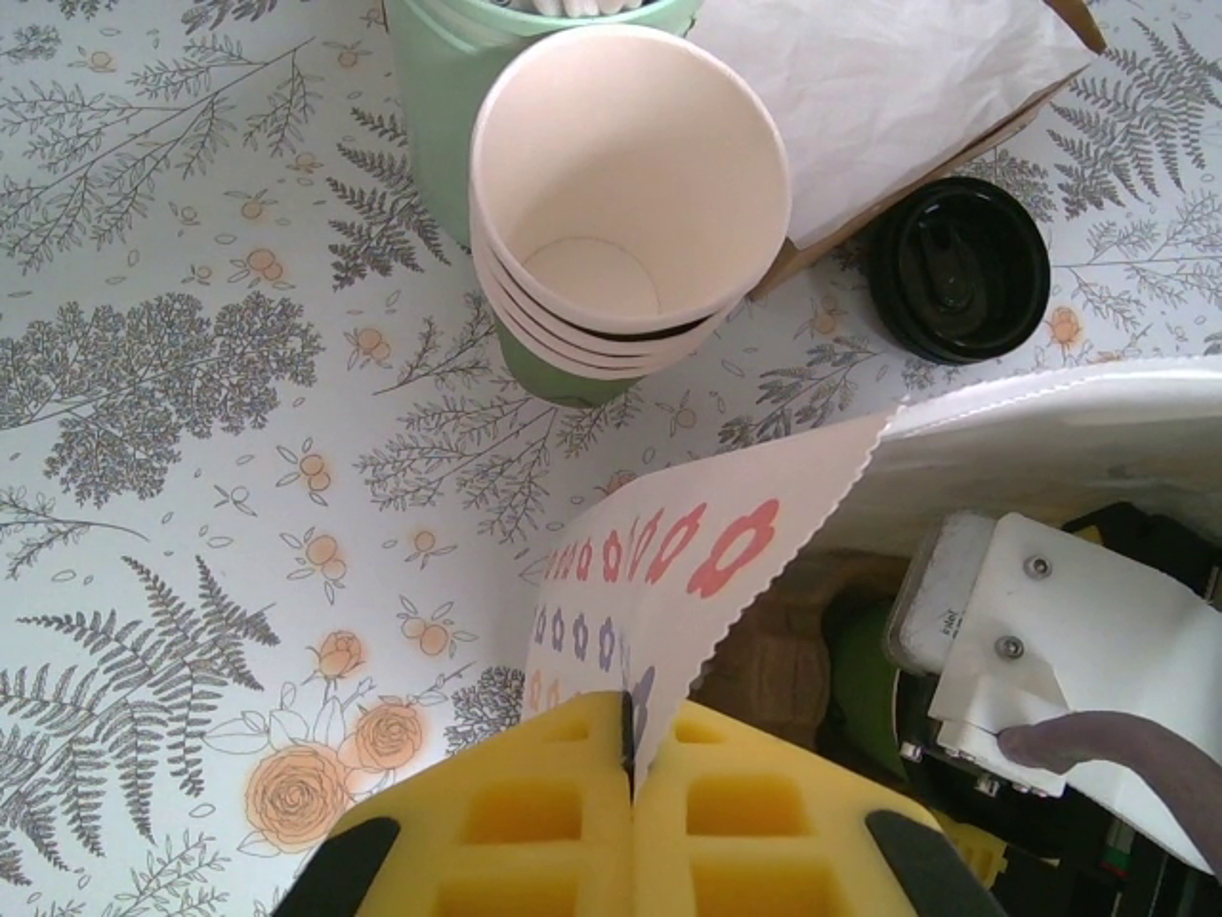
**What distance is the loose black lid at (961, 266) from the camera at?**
Its depth is about 37.5 cm.

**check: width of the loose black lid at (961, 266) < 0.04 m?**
no

